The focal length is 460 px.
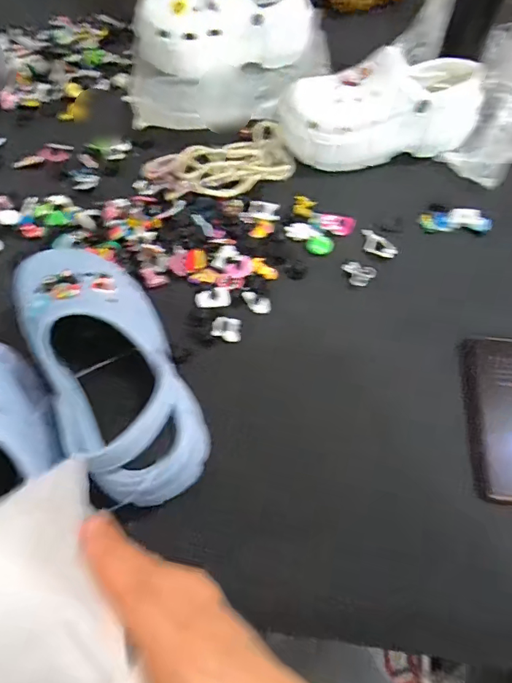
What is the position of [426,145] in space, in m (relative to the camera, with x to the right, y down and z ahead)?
(0.217, -0.248, 0.580)

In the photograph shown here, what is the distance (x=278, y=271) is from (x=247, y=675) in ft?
1.25

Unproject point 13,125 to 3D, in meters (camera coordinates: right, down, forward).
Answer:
(-0.350, -0.311, 0.660)

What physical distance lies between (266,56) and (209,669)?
0.75m

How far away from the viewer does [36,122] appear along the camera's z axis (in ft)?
2.18

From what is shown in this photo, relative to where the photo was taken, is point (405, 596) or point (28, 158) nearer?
point (405, 596)

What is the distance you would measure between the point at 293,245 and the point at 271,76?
0.34 m

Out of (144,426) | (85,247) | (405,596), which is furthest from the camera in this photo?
(85,247)

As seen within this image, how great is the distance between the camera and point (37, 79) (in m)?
0.70

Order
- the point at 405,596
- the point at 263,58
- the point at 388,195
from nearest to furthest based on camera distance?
the point at 405,596 → the point at 388,195 → the point at 263,58

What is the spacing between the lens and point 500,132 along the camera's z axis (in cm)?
60.2

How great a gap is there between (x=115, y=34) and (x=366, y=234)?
1.877 feet

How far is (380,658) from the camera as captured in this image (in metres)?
0.97

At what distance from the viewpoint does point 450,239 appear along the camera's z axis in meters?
0.56

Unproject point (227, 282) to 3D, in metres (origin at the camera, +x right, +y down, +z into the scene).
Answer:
(-0.032, -0.065, 0.509)

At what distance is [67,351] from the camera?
0.49 metres

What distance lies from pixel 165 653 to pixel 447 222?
1.723 feet

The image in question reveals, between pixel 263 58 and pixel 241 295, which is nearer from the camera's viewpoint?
pixel 241 295

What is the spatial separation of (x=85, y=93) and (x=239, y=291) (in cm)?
43.3

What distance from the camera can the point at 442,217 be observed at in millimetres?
556

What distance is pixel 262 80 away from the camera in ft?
2.31

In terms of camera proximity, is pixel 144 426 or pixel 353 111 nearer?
pixel 144 426

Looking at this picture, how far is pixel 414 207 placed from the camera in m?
0.59
